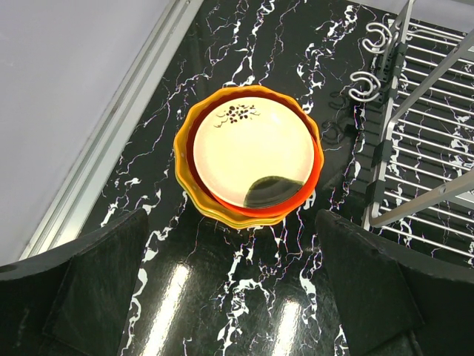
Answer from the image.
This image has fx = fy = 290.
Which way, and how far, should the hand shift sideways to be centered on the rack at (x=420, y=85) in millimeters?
right: 200 millimeters
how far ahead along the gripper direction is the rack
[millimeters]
201 millimeters
